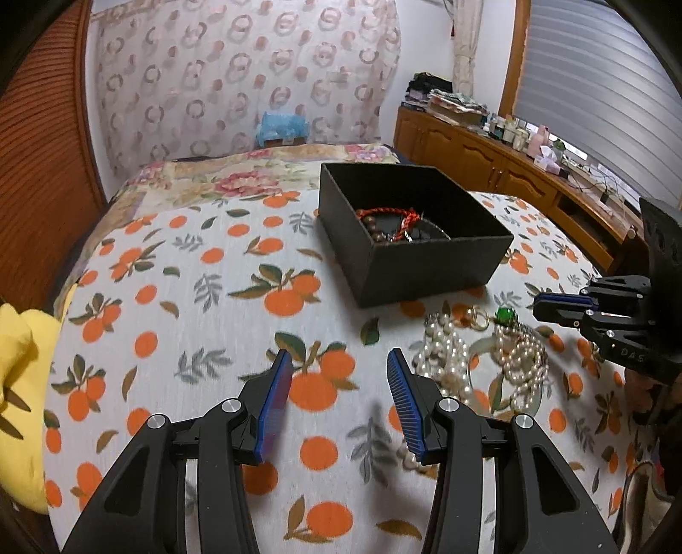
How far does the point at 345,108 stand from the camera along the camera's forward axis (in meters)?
1.681

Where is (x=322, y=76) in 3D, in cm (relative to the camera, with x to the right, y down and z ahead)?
(-13.7, -158.3, 145.9)

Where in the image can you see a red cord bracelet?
(408, 223)

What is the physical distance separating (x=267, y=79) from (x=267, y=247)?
191.3 centimetres

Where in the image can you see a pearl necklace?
(448, 354)

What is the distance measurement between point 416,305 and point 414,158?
2.056 meters

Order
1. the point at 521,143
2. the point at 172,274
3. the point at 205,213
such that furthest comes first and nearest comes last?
the point at 521,143, the point at 205,213, the point at 172,274

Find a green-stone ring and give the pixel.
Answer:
(505, 315)

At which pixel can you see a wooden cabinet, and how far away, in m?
(490,171), 1.228 m

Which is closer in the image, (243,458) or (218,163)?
(243,458)

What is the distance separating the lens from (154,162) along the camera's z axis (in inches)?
55.92

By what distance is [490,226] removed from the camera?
0.193 meters

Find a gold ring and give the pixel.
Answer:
(480, 318)

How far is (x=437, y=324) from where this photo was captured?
0.177 m

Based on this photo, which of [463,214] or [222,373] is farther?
[463,214]

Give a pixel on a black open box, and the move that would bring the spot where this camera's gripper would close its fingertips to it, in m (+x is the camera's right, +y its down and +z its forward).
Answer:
(426,264), offset (0.056, -0.051, 0.034)

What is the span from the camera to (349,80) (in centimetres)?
151.8

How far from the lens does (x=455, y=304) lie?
19.3cm

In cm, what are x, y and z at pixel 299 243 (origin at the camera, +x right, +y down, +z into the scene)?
(-3.6, -4.1, 22.5)

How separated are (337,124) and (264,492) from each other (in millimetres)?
2170

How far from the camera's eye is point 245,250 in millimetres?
212

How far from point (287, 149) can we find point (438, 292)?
126.2cm

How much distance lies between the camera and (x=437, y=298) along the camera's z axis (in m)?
0.195
